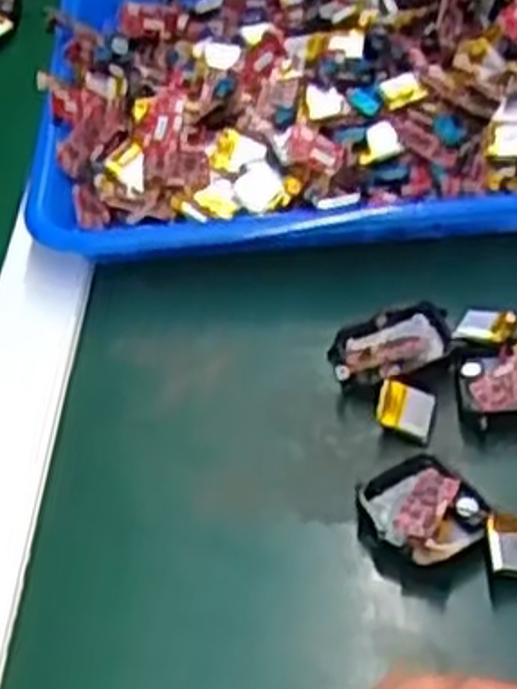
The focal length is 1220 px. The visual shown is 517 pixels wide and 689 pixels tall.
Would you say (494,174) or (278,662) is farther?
(494,174)

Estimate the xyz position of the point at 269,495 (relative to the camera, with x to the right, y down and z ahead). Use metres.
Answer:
(0.004, 0.054, 0.436)

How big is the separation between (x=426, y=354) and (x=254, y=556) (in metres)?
0.108

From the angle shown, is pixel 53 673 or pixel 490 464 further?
pixel 490 464

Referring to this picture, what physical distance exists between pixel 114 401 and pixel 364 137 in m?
0.165

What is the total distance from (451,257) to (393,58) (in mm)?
118

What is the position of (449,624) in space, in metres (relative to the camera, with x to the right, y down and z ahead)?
(0.063, 0.093, 0.396)

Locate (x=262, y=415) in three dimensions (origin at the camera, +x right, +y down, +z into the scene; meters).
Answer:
(0.001, 0.028, 0.472)

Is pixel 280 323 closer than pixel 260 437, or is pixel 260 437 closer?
pixel 260 437

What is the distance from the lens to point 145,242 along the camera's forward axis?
513mm

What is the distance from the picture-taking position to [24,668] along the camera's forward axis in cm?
40.0

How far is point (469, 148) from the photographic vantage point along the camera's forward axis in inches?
20.90

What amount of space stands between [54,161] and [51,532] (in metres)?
0.187

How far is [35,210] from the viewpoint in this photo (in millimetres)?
521

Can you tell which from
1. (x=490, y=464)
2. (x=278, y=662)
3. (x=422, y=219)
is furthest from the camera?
(x=422, y=219)

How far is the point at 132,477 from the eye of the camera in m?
0.455

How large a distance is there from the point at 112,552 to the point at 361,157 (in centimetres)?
21.4

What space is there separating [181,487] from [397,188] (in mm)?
177

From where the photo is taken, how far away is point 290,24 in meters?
0.641

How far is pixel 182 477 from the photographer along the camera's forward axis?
44.9cm

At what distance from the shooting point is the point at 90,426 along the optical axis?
473 millimetres

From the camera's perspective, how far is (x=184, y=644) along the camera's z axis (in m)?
0.396

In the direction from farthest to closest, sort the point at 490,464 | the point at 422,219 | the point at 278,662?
the point at 422,219, the point at 490,464, the point at 278,662
